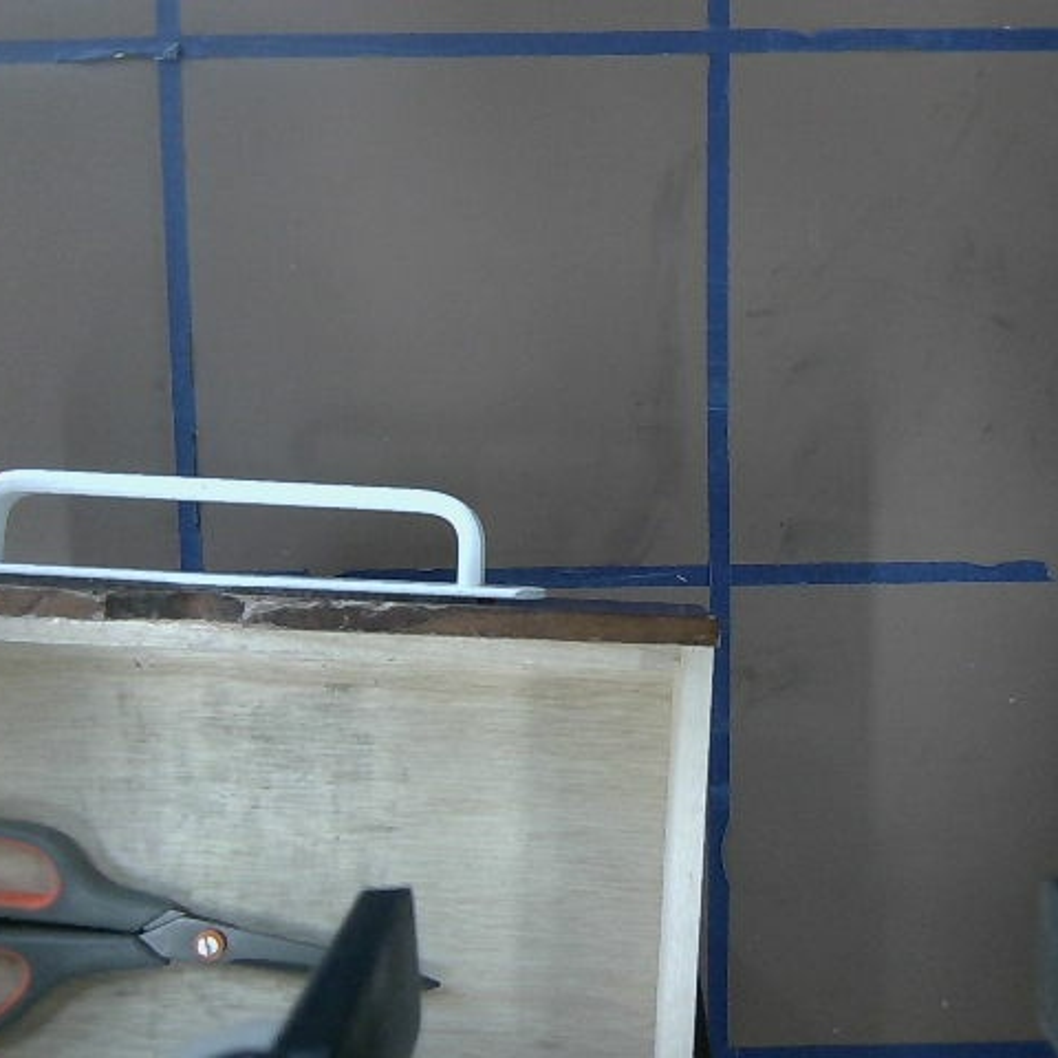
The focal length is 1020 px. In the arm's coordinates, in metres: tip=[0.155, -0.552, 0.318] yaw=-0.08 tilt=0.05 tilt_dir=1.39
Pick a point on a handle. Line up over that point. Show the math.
Handle: pixel (1, 869)
Going straight down, the gripper lands at: (681, 691)
Error right in the picture ≈ -0.230 m
Error up in the picture ≈ -0.062 m
Picture right, in the arm's axes = (cos(yaw), sin(yaw)) = (cos(-0.08), sin(-0.08)) = (0.997, -0.080)
Picture up, in the arm's axes = (-sin(yaw), cos(yaw)) = (0.080, 0.997)
Move = error right × picture right + error up × picture up = -0.230 × (0.997, -0.080) + (-0.062) × (0.080, 0.997) = (-0.234, -0.043) m
Target = tip + move = (0.155, -0.552) + (-0.234, -0.043) = (-0.079, -0.595) m
Length of the move = √((-0.234)² + (-0.043)²) = 0.238 m
Already lined up (within 0.02 m)? 0.238 ≥ 0.02, so no
